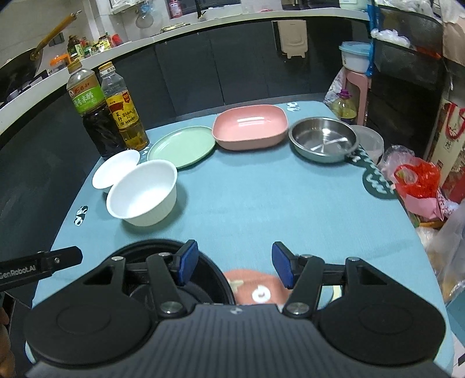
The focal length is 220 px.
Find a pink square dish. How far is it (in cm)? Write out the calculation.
Position in the image: (254, 126)
Edge pixels: (212, 131), (287, 123)
Apparent span = sqrt((287 - 212)^2 + (131 - 123)^2) = 75 px
Real span: about 14.1 cm
Depth = focal length * real span / apparent span = 220 * 14.1 / 75 = 41.4 cm
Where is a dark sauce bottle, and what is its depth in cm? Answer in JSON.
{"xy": [83, 87], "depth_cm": 32.9}
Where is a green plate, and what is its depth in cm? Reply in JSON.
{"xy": [186, 146], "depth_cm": 41.6}
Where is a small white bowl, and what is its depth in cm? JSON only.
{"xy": [142, 198], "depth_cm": 32.2}
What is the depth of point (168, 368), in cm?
3.3
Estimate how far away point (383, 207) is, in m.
0.237
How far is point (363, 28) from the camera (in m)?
0.938
